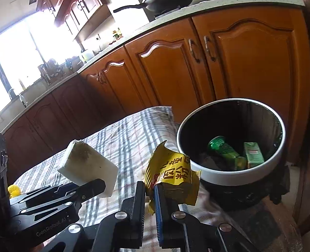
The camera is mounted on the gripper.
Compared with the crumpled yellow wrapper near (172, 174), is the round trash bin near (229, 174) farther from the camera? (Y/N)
Y

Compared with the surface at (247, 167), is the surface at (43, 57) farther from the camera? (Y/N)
Y

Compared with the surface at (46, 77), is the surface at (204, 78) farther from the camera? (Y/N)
N

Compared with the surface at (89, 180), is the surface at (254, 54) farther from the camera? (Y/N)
Y

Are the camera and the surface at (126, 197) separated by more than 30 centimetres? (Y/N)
N

